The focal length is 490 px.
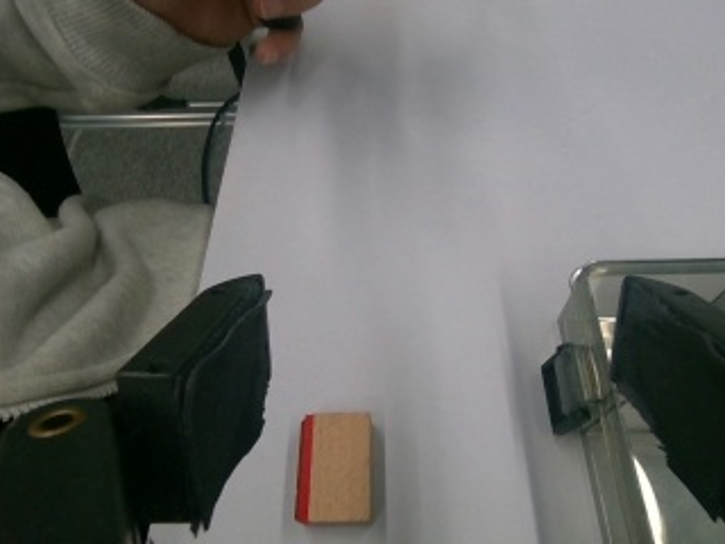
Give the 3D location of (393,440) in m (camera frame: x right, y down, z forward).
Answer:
(0.012, 0.063, 0.184)

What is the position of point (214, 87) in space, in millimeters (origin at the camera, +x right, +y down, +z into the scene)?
(-393, -492, 1342)

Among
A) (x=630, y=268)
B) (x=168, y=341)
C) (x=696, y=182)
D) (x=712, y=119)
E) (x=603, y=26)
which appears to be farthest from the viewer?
(x=603, y=26)

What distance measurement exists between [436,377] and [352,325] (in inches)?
1.65

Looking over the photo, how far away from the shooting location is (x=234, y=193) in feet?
0.835

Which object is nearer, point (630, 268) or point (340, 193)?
point (630, 268)

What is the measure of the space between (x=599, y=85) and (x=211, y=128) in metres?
1.113

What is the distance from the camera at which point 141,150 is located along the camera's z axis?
1.227 metres

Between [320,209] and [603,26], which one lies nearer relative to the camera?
[320,209]

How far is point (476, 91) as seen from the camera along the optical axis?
0.917 ft

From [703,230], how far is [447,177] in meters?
0.124

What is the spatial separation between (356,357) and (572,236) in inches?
4.52

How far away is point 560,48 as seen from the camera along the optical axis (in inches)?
11.57

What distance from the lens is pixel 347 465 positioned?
16.6 cm

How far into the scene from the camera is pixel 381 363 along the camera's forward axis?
200 millimetres

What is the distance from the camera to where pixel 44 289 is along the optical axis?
0.233m

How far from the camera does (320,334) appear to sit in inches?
8.24

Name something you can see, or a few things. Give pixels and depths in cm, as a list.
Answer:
- block [336, 468]: 16.6 cm
- grey sleeve [23, 295]: 21.8 cm
